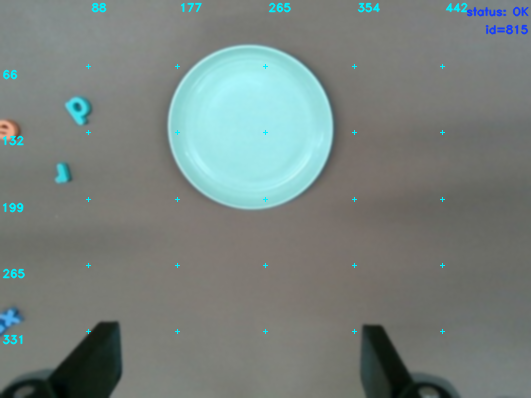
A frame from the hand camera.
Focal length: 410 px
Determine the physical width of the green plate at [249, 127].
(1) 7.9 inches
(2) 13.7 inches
(1) 7.9 inches

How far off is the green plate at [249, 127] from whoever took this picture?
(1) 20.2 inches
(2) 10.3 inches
(1) 20.2 inches

